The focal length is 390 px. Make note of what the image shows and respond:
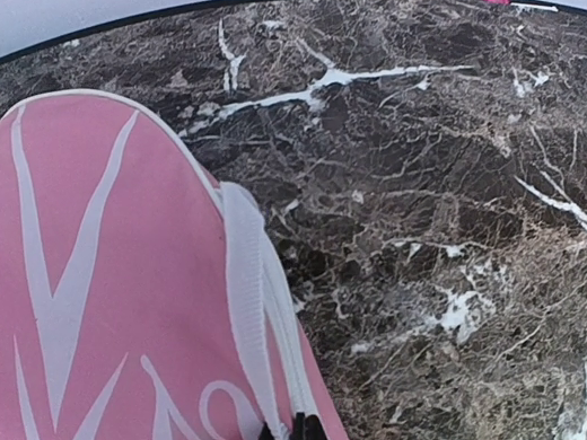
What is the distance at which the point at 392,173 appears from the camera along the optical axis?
0.22 m

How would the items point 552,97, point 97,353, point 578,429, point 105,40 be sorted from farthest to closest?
point 105,40, point 552,97, point 578,429, point 97,353

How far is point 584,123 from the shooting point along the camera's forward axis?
0.23 metres

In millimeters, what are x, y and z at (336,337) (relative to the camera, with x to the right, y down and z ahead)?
(22, 59, 188)

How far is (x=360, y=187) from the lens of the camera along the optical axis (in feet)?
0.70

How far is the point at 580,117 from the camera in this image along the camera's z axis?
0.755 feet

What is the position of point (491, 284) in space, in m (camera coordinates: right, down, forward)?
(0.110, 0.036, 0.194)

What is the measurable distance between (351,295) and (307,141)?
3.61 inches

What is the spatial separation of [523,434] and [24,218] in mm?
280

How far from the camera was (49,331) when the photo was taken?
5.45 inches

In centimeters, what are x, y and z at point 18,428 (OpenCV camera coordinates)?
(-12.3, 9.3, 12.5)

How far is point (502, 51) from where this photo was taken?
0.25 m

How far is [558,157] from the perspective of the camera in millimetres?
219

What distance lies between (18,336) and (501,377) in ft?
0.79

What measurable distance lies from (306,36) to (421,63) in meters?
0.08

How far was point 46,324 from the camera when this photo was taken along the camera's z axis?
0.14m

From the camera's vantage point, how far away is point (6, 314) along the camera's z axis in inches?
5.44

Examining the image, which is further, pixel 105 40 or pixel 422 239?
pixel 105 40

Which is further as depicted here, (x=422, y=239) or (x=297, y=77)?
(x=297, y=77)

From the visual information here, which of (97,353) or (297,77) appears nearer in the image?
(97,353)

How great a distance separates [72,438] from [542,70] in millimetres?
374

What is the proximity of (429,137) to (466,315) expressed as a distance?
10.8 cm

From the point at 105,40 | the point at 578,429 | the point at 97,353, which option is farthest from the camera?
the point at 105,40
